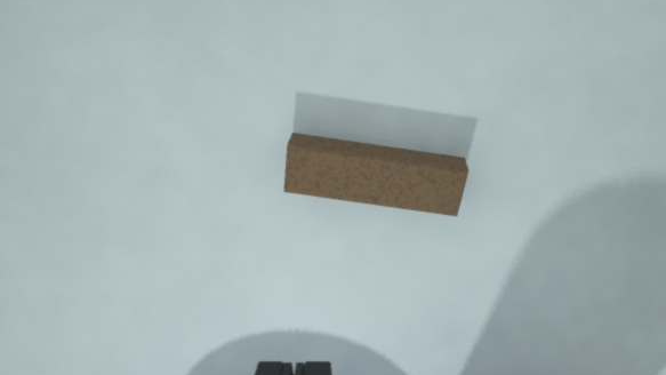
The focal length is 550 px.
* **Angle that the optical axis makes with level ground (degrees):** 63
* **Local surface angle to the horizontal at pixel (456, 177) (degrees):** 1
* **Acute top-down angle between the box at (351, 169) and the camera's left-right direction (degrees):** 6
